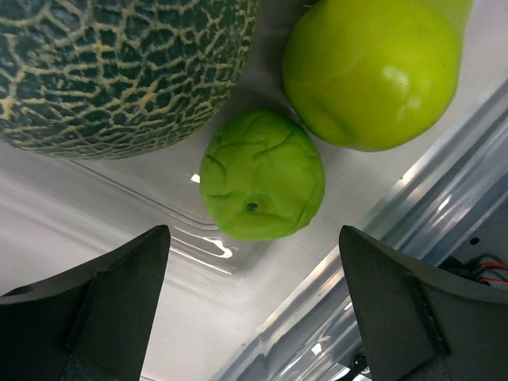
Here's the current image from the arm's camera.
Question: Considering only width, is the wrinkled green round @ (263,175) narrow enough to pass between fingers opened to 30 millimetres? Return a boolean.
Answer: false

Question: Given that the wrinkled green round @ (263,175) won't move, must the smooth green fruit @ (373,71) go left or right to reach it?
Answer: left

Question: With the netted melon @ (120,71) as the destination, does the smooth green fruit @ (373,71) travel closer to the camera or farther from the camera?
Answer: closer

